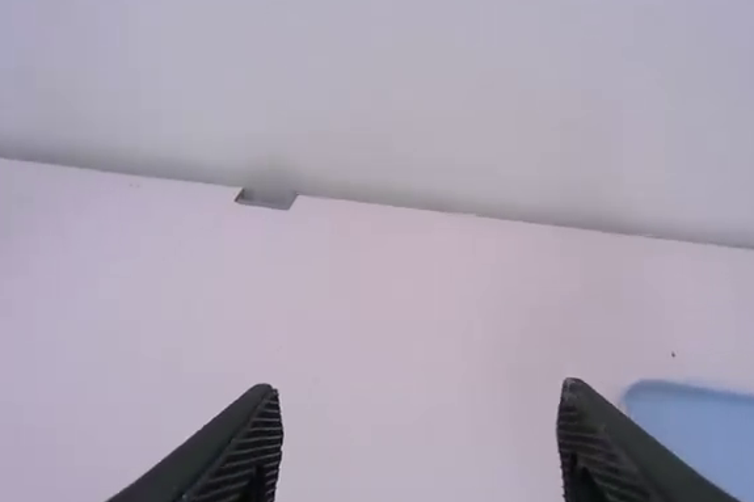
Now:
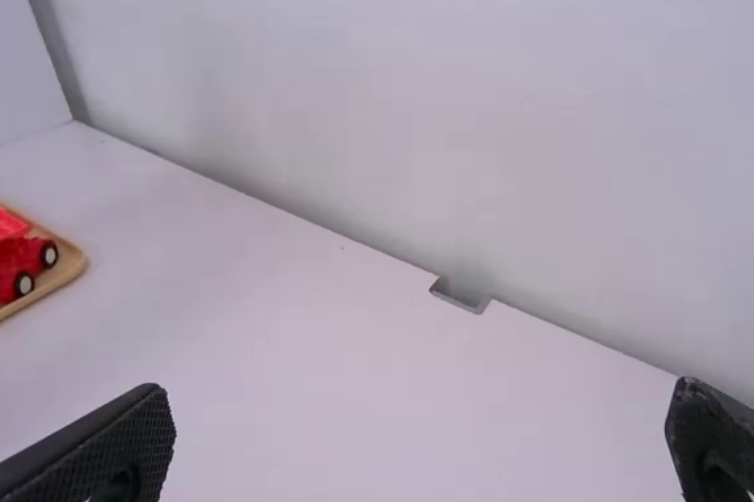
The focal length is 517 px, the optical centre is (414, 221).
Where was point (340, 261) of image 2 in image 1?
[131, 196]
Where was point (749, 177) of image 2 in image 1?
[475, 16]
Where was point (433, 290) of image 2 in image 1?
[238, 199]
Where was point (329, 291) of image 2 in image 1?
[124, 224]
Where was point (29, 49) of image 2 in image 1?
out of view
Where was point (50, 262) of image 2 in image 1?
out of view
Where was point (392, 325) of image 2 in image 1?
[200, 237]
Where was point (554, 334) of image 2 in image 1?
[359, 208]
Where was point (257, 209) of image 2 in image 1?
[19, 169]
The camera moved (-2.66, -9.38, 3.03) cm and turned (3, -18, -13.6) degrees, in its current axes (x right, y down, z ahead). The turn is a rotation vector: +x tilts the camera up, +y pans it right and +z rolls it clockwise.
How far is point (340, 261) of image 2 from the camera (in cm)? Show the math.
Match in image 1: (131, 196)
Lens distortion: small
Corrected for the turn = (131, 196) rotated by (-3, 18, 13.6) degrees = (325, 184)
Shift in y = 184 − 261 = -77 px
Pixels from centre = 184 − 221 = -37 px
Depth = (focal length × move down − pixels from centre × move ahead) / shift = (517 × (-9.38) − (-37) × 3.03) / (-77) = (-4849.46 − (-112.11)) / (-77) = -4737.35 / (-77) = 61.5 cm
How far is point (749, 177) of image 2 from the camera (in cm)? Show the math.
Match in image 1: (475, 16)
Lens distortion: small
Corrected for the turn = (475, 16) rotated by (-3, 18, 13.6) degrees = (697, 69)
Shift in y = 69 − 177 = -108 px
Pixels from centre = 69 − 221 = -152 px
Depth = (focal length × move down − pixels from centre × move ahead) / shift = (517 × (-9.38) − (-152) × 3.03) / (-108) = (-4849.46 − (-460.56)) / (-108) = -4388.9 / (-108) = 40.6 cm
